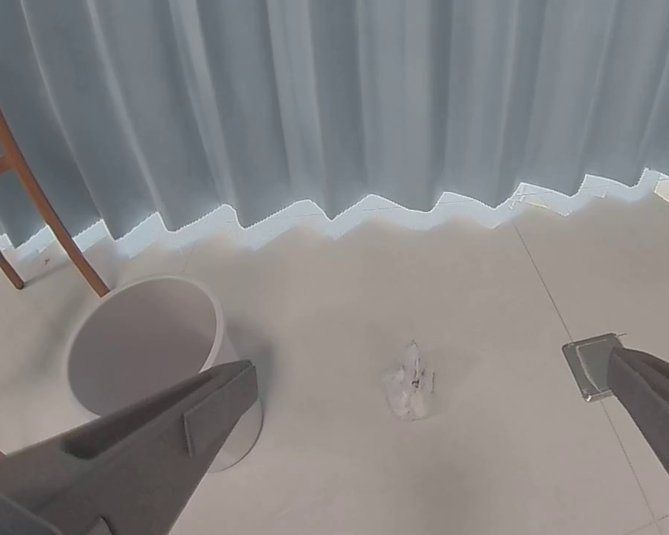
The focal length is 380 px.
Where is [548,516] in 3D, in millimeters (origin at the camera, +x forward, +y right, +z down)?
(442, 264, 362)

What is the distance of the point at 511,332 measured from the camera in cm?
65.8

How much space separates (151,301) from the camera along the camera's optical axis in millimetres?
578

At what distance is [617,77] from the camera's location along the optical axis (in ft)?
2.04

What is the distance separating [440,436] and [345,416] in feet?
0.50

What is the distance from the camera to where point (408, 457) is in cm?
55.6

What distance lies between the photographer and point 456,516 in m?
0.48

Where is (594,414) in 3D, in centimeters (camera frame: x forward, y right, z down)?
(51.5, 39.3, 25.8)

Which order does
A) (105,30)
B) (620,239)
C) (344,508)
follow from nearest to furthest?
1. (344,508)
2. (105,30)
3. (620,239)

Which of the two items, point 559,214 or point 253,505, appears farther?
point 559,214

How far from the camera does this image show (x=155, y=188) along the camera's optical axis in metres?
0.89

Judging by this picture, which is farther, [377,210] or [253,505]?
[377,210]

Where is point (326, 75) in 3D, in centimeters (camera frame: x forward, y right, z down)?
(69.5, -2.9, -36.9)

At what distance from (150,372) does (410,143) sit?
0.66 meters

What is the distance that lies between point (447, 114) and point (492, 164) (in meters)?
0.17

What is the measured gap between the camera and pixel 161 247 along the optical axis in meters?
1.00

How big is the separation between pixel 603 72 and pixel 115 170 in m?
1.20

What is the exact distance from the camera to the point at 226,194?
38.20 inches

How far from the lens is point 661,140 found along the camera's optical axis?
705 mm

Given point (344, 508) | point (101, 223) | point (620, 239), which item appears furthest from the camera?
point (101, 223)

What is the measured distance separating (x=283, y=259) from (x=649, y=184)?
3.421 ft

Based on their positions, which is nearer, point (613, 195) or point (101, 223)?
point (613, 195)

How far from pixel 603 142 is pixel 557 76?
0.24 meters
